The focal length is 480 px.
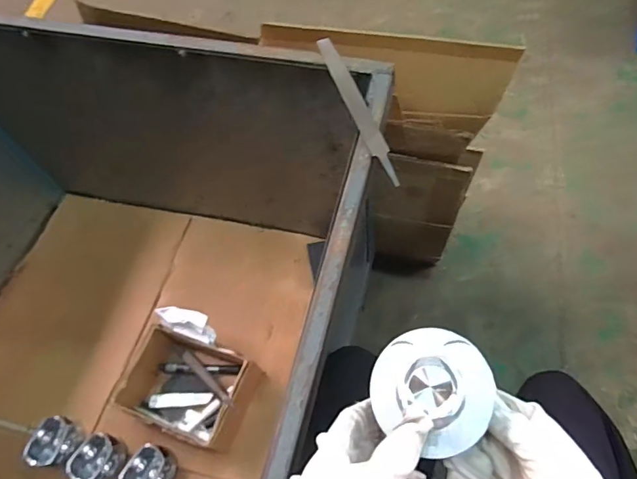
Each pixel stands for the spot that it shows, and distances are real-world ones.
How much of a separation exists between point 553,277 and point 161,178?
0.943 meters

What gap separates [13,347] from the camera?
93.8 cm

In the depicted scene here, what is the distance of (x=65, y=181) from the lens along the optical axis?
3.566ft

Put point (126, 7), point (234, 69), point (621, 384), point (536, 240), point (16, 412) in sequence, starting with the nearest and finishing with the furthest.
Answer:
1. point (234, 69)
2. point (16, 412)
3. point (621, 384)
4. point (536, 240)
5. point (126, 7)

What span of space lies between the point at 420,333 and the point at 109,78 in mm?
639

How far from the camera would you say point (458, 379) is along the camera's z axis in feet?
0.935

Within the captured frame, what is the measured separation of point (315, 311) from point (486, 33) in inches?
51.30

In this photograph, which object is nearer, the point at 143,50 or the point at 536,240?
the point at 143,50

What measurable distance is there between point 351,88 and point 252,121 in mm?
235

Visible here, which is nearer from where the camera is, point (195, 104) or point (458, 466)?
point (458, 466)

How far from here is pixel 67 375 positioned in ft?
3.019

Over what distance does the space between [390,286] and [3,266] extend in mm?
851

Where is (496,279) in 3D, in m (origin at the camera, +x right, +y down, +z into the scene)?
(0.462, 0.103, 1.195)

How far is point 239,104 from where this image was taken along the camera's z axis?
0.708m

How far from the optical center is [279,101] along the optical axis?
686mm

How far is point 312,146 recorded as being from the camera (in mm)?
778

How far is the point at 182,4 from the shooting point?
1.697 meters

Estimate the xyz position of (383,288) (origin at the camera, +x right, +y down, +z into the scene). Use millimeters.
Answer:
(164, 121, 1177)

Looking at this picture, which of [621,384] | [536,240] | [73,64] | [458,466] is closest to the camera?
[458,466]

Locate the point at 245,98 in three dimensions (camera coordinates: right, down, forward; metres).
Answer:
(-0.104, -0.203, 0.693)

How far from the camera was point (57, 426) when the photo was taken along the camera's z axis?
0.863 meters

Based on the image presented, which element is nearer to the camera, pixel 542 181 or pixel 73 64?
pixel 73 64

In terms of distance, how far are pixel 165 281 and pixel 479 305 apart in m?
0.720
